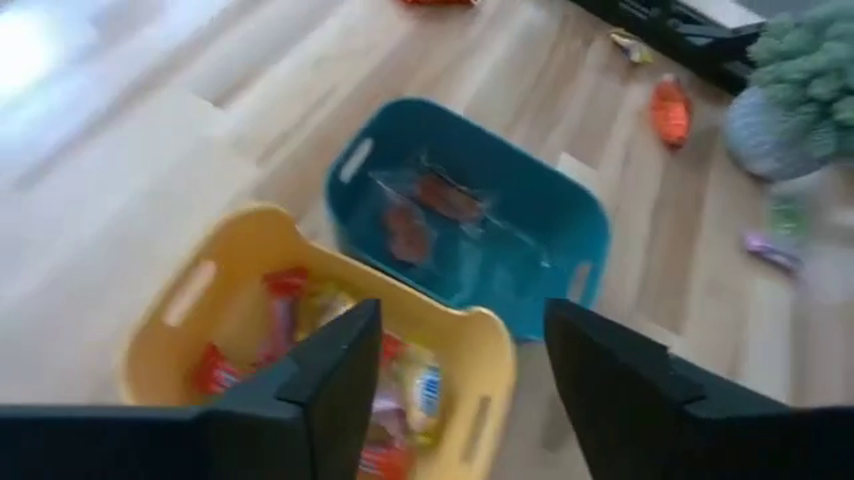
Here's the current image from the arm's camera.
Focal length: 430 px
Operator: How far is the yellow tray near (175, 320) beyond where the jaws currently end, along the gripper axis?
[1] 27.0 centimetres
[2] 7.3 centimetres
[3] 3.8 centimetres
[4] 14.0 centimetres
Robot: [2] 7.3 centimetres
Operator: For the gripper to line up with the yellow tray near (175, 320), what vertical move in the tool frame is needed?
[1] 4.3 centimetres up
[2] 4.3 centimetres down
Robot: [2] 4.3 centimetres down
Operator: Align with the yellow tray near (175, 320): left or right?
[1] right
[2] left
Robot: [2] left
